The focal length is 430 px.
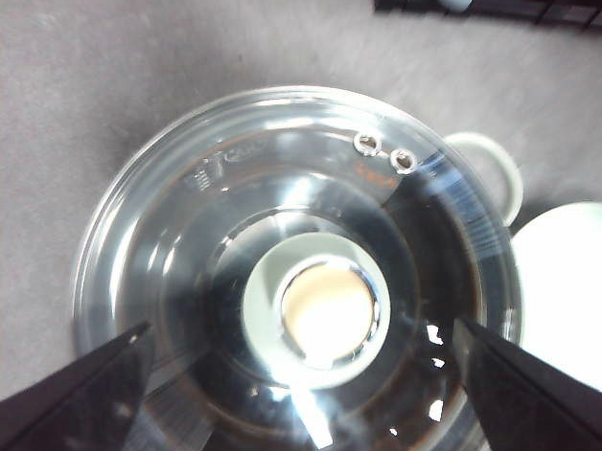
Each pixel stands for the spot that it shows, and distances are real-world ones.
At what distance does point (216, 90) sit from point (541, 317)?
360 millimetres

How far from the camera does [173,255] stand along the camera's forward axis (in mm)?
290

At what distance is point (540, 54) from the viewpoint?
1.432 ft

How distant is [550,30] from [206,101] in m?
0.355

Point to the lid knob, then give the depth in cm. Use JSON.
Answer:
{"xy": [325, 313], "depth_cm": 18.0}

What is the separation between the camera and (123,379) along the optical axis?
104mm

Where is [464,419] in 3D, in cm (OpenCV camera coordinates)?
(9.3, 11.1, 24.7)

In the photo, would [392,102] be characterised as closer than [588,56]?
Yes

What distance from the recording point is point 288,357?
0.656 ft

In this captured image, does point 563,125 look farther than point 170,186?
Yes

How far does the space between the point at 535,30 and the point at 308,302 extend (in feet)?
1.378

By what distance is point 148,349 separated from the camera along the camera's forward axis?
117mm

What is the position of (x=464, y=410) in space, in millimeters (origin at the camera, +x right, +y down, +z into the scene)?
(94, 106, 249)

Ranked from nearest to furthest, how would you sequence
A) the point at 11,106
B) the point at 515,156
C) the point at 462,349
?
the point at 462,349, the point at 11,106, the point at 515,156

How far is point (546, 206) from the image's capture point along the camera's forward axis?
1.361ft

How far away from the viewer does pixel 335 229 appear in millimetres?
341

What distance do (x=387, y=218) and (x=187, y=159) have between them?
0.545 feet

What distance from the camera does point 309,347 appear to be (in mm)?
178
